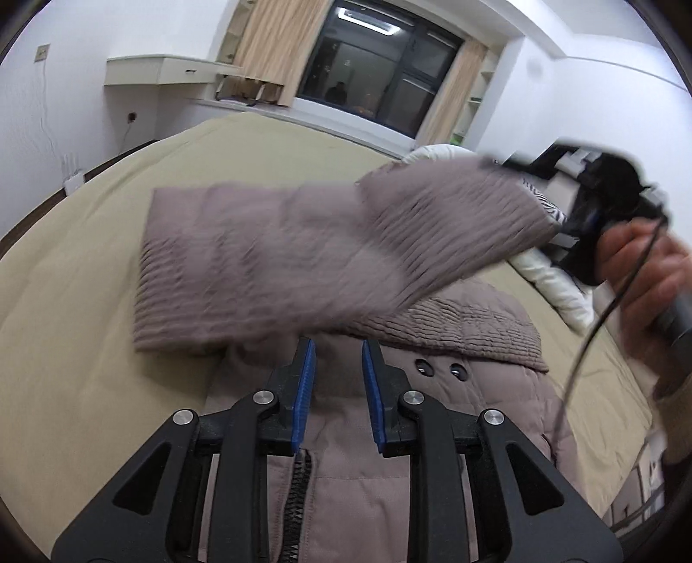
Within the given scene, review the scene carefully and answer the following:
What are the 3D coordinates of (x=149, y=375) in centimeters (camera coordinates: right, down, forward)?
(-16.4, 8.2, 17.6)

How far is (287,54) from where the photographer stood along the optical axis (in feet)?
6.662

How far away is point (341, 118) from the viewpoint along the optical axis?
2880mm

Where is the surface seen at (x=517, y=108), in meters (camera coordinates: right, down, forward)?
(1.967, -1.908, 1.992)

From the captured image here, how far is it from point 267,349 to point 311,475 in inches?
4.50

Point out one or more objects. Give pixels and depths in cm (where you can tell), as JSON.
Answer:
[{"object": "dark window", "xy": [381, 69]}, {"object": "taupe quilted coat", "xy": [467, 389]}, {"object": "white pillow", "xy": [549, 282], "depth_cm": 72.9}, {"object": "bed", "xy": [78, 269]}]

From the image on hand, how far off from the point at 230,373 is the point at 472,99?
3951mm

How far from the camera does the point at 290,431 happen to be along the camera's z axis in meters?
0.066

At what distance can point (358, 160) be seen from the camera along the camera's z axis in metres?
1.108

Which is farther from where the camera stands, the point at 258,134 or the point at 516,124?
the point at 516,124

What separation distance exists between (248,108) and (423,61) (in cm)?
240.2

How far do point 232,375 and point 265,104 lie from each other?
2.973 meters

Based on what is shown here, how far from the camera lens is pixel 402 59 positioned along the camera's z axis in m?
2.454

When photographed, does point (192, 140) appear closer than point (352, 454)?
No

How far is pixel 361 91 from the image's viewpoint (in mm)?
2789

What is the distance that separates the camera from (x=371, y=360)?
99 mm

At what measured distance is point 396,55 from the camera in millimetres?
2403

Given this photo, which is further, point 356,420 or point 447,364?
point 447,364
